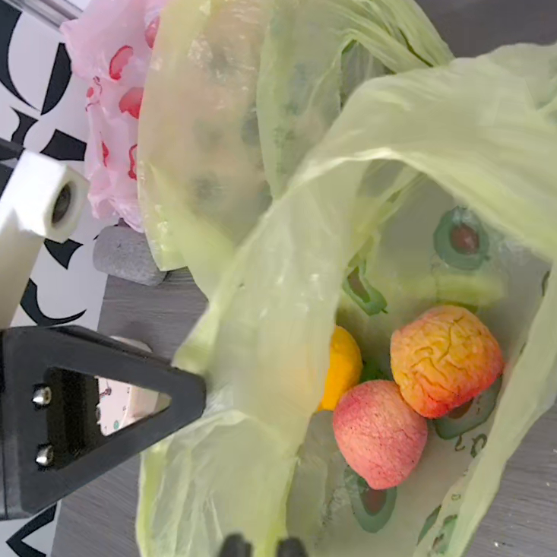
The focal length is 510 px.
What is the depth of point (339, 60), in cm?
48.6
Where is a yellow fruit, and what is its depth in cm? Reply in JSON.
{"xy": [343, 374], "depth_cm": 37.6}
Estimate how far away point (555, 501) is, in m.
0.312
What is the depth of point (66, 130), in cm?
75.8
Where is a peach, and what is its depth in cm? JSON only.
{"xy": [444, 346], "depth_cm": 30.9}
